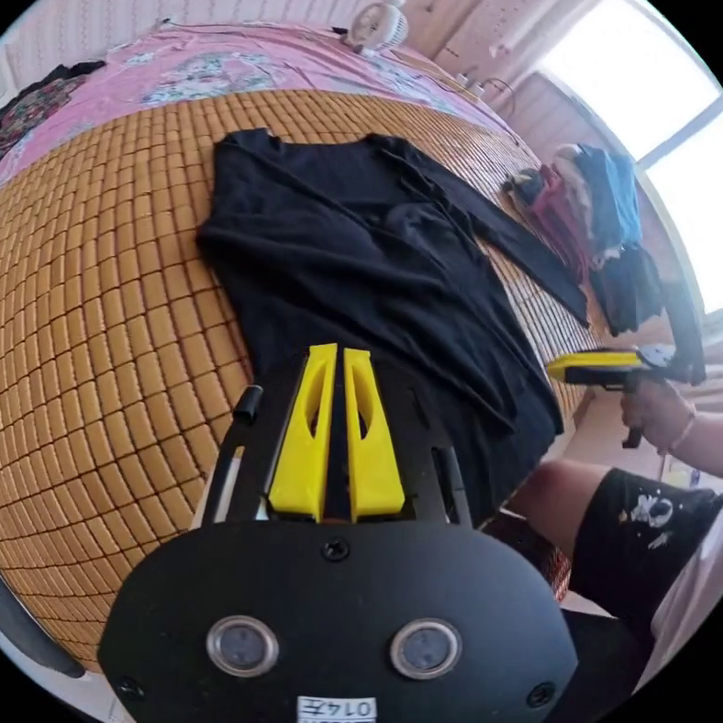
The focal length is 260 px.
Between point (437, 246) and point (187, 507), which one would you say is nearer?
point (187, 507)

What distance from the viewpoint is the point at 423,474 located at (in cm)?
7.0

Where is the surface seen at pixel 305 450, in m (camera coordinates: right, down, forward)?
(-0.017, 0.027, 0.075)

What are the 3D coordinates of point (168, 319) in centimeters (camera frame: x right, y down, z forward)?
(-19.4, -4.0, 21.3)

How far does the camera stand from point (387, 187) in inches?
14.34

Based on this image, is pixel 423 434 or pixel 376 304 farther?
pixel 376 304

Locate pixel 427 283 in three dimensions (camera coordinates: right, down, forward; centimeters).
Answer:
(8.7, -10.1, 32.4)

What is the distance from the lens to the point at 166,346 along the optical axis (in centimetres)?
20.8

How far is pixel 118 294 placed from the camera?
193mm

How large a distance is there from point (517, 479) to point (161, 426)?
1.569 feet

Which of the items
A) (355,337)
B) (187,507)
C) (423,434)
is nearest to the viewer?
(423,434)

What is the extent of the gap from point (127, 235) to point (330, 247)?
25.5 centimetres

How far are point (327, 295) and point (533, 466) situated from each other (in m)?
0.423

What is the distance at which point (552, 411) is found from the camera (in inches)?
15.98

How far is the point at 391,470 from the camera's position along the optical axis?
7.1 centimetres

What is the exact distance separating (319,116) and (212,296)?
450mm

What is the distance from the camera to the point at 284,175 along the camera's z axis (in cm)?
28.8

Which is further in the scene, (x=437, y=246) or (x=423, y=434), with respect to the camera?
(x=437, y=246)

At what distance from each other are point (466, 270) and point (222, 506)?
0.420 m

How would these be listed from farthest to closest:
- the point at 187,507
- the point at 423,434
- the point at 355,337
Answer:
the point at 355,337 > the point at 187,507 > the point at 423,434

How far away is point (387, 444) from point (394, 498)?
0.059 ft

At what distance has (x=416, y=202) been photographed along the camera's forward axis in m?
0.373

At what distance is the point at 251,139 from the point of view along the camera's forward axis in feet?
0.919
